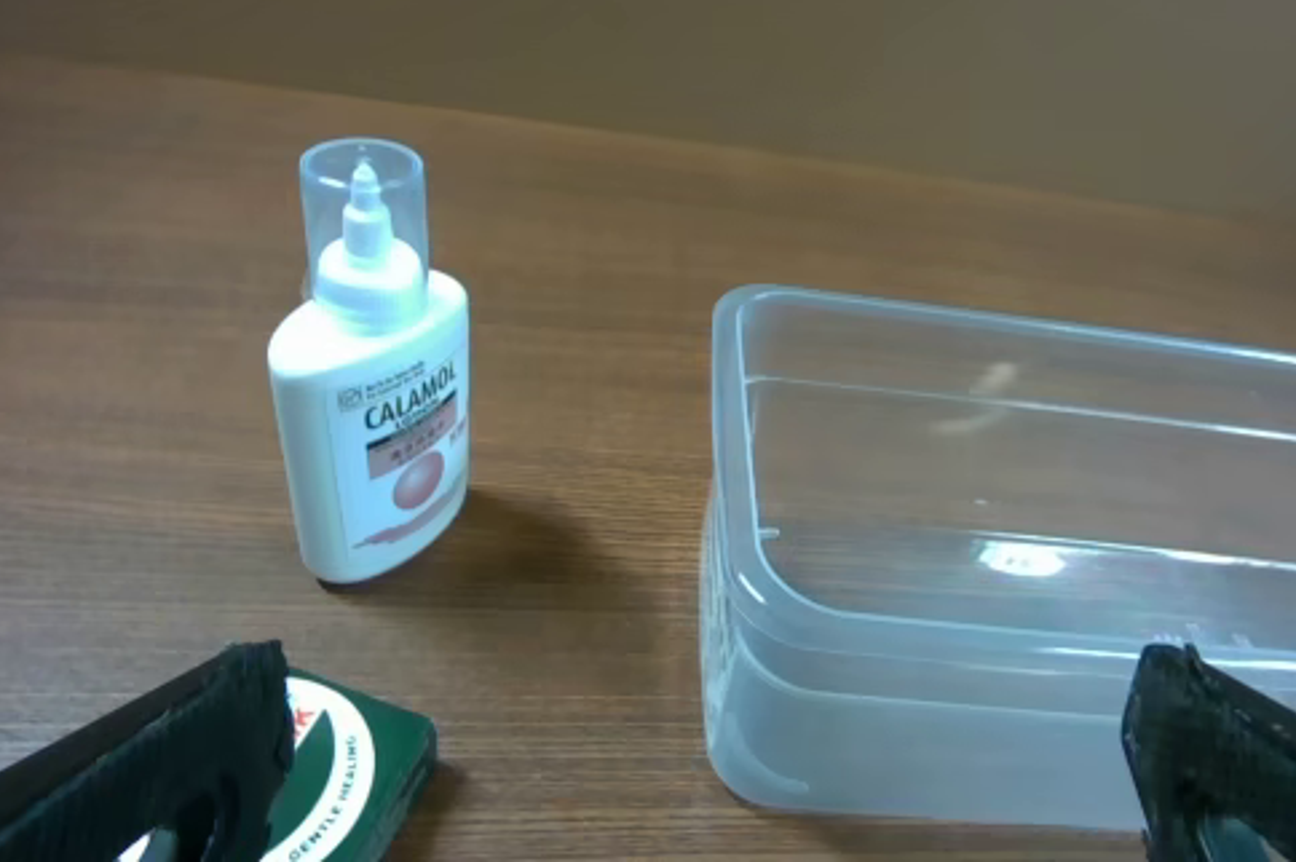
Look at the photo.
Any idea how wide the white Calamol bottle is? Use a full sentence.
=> The true width of the white Calamol bottle is 5.5 centimetres.
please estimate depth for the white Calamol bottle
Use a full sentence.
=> The white Calamol bottle lies at roughly 23.0 centimetres from the camera.
